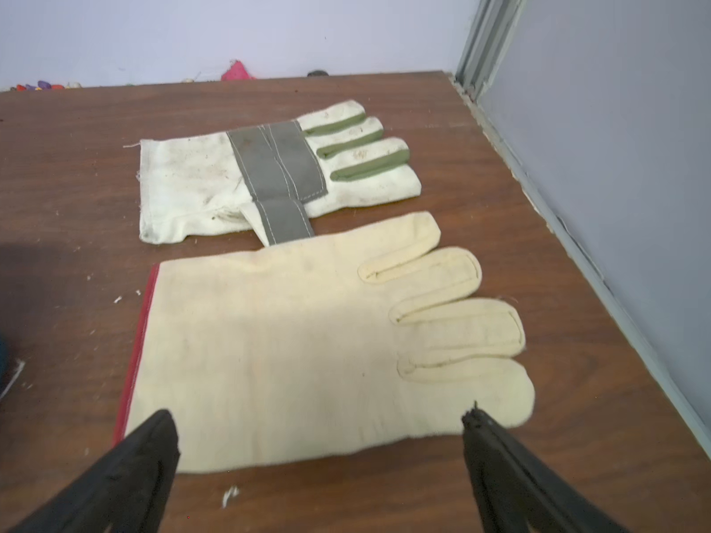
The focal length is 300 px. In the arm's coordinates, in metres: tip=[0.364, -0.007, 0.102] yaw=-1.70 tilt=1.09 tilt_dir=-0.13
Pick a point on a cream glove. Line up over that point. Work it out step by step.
Cream glove: pixel (279, 345)
Where the gripper would land: (315, 453)
Offset right in the image ≈ -0.023 m
Offset up in the image ≈ 0.054 m
Image right, in the arm's axes = (cos(yaw), sin(yaw)) = (cos(-1.70), sin(-1.70)) = (-0.129, -0.992)
Image up, in the arm's axes = (-sin(yaw), cos(yaw)) = (0.992, -0.129)
Move = offset right × image right + offset up × image up = -0.023 × (-0.129, -0.992) + 0.054 × (0.992, -0.129) = (0.057, 0.016) m
Goal = tip + move = (0.364, -0.007) + (0.057, 0.016) = (0.421, 0.009) m
Length of the move = √(0.057² + 0.016²) = 0.059 m
Lined up already (within 0.02 m)? 0.059 ≥ 0.02, so no
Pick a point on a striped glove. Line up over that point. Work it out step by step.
Striped glove: pixel (271, 171)
Where the gripper would land: (315, 453)
Offset right in the image ≈ -0.045 m
Offset up in the image ≈ 0.215 m
Image right, in the arm's axes = (cos(yaw), sin(yaw)) = (cos(-1.70), sin(-1.70)) = (-0.129, -0.992)
Image up, in the arm's axes = (-sin(yaw), cos(yaw)) = (0.992, -0.129)
Move = offset right × image right + offset up × image up = -0.045 × (-0.129, -0.992) + 0.215 × (0.992, -0.129) = (0.219, 0.017) m
Goal = tip + move = (0.364, -0.007) + (0.219, 0.017) = (0.583, 0.010) m
Length of the move = √(0.219² + 0.017²) = 0.220 m
Lined up already (within 0.02 m)? 0.220 ≥ 0.02, so no
